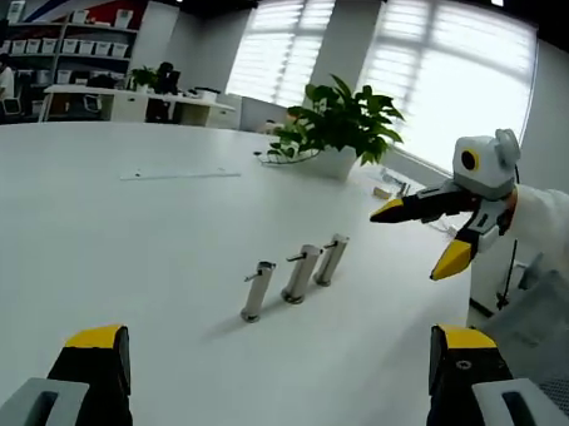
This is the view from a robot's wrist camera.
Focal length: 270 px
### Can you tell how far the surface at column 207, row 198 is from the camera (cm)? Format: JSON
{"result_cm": 45.6}

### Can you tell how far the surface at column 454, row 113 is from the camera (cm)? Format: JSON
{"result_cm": 196.9}

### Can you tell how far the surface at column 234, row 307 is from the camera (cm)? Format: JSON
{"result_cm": 24.5}

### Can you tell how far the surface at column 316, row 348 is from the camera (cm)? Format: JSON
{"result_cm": 22.4}

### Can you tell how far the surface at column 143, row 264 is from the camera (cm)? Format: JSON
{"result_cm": 25.1}

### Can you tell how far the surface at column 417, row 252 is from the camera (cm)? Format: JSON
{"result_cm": 52.5}

